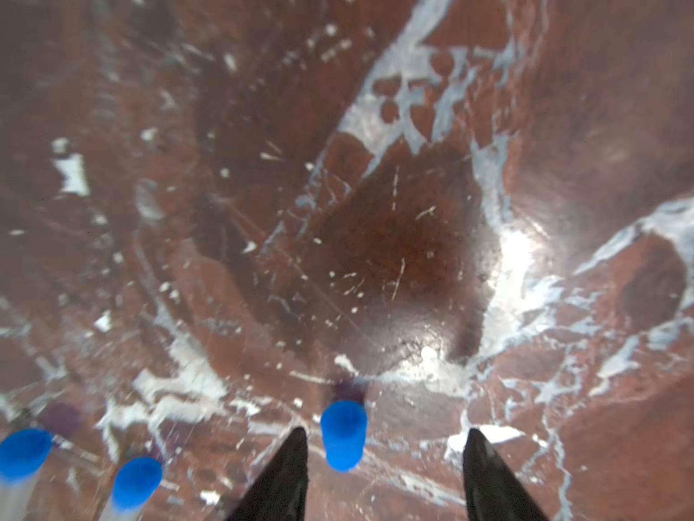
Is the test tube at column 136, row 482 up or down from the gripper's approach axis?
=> down
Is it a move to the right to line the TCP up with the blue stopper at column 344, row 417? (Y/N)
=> N
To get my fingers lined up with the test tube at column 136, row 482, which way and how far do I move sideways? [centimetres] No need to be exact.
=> left by 11
